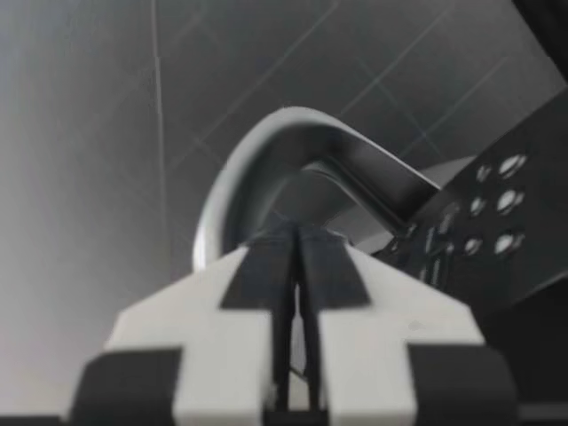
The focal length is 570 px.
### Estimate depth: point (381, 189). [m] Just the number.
0.233

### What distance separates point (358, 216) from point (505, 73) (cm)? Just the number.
12.4

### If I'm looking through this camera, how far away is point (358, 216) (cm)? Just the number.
34.0

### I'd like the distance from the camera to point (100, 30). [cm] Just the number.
29.8

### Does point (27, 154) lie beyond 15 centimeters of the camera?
yes

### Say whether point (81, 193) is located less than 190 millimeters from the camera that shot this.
no

